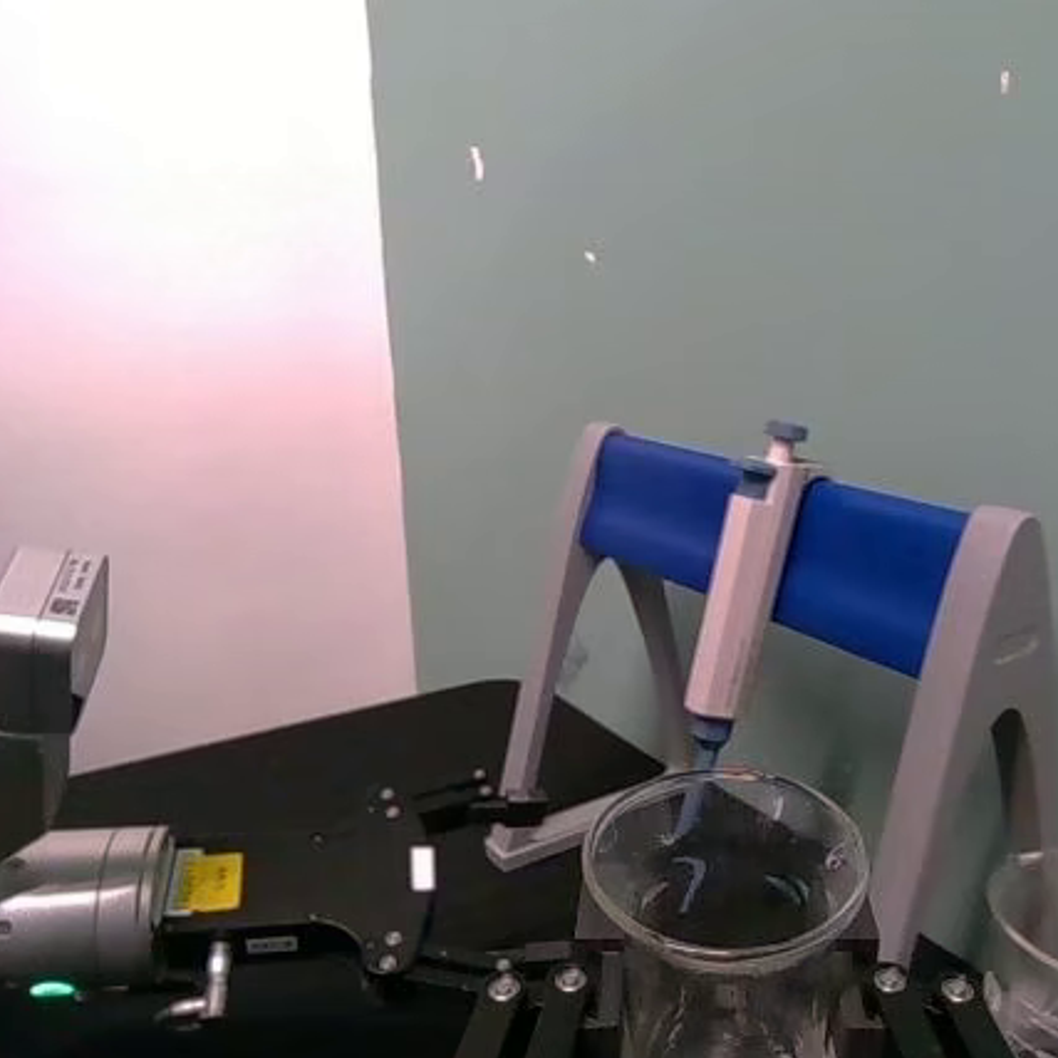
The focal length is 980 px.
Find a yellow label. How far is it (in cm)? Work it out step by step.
Position in the image: (206, 878)
Endpoints: (177, 883), (241, 883)
Size in the image = 241 - 177 = 64 px
Physical size ~ 2.3 cm
Depth = focal length * physical size / size in the image = 980 * 2.3 / 64 = 35.2 cm
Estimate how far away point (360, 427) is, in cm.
103.6
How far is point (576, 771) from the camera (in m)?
0.736
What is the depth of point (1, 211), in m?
0.838
